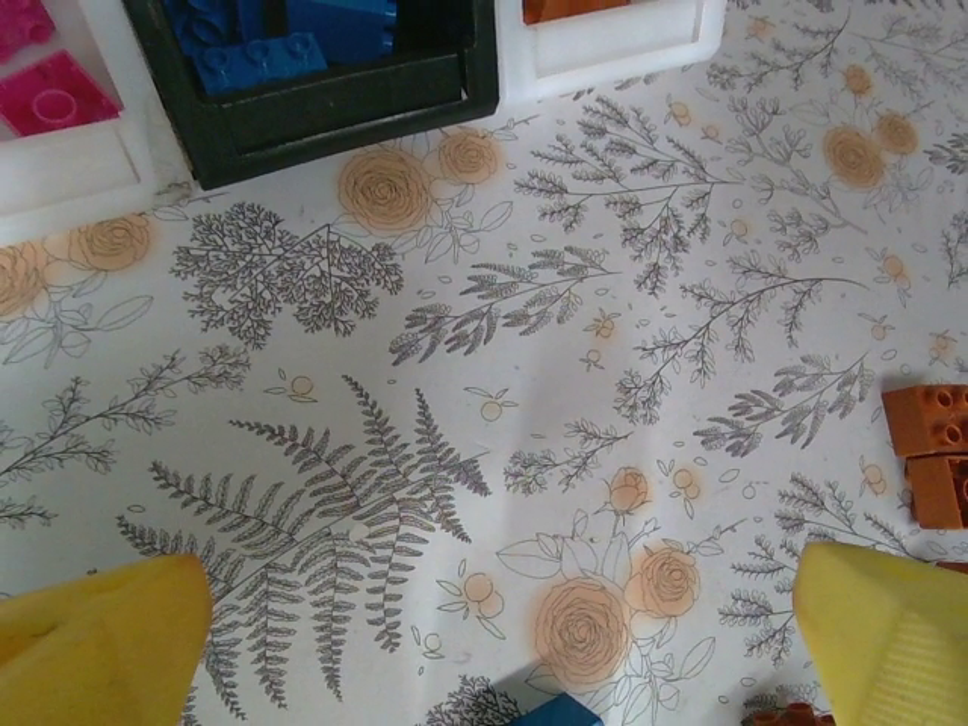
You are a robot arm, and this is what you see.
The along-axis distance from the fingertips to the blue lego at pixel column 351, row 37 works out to 207 mm.
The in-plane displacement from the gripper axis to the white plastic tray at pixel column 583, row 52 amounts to 37 mm to the right and 82 mm up.
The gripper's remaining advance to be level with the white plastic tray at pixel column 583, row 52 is 209 mm.
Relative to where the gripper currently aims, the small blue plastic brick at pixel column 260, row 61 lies 89 mm to the left and 78 mm up.
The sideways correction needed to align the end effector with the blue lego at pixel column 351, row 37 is 59 mm to the left.
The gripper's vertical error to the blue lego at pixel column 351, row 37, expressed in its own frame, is 88 mm up.
